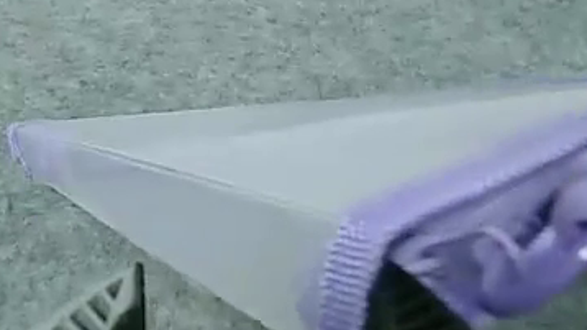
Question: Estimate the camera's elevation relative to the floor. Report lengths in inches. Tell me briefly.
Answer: The camera is at 9.8 inches.

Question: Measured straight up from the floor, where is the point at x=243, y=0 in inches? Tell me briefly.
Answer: Its height is 0.0 inches.

